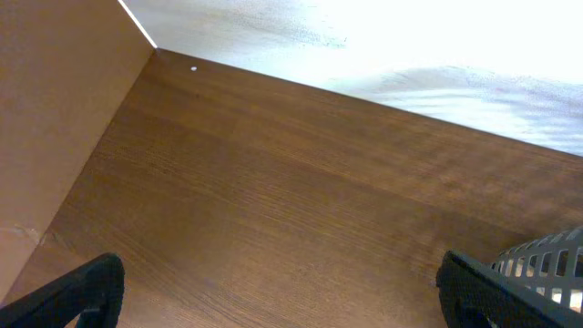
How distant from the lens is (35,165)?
0.473 meters

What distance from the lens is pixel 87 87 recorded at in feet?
1.708

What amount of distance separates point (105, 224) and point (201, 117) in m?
0.255

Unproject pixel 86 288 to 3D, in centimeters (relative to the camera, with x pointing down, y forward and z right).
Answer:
(3.3, 7.8, -5.5)

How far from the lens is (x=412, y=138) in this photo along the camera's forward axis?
50.3 centimetres

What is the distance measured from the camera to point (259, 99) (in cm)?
56.5

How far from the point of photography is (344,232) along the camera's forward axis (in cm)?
46.4

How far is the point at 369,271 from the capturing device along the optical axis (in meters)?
0.441

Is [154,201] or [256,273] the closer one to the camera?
[256,273]

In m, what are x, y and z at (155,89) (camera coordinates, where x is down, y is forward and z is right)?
(-0.154, 0.602, -0.282)

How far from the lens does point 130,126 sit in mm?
578

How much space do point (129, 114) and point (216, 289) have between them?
383 mm

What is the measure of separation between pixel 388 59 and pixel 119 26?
48.9 cm

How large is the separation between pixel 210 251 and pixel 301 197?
0.171m

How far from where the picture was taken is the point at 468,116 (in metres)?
0.472

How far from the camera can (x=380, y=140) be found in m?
0.508

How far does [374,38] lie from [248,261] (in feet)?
1.232

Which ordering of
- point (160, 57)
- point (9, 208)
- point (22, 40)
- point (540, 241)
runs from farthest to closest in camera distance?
point (160, 57)
point (9, 208)
point (22, 40)
point (540, 241)

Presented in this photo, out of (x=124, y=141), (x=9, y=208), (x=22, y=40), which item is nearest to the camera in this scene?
(x=22, y=40)

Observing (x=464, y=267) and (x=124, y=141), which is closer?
(x=464, y=267)

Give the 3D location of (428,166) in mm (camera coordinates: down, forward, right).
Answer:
(2, 484, 222)

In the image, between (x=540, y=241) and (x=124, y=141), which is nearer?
(x=540, y=241)

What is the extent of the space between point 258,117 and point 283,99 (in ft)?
0.191
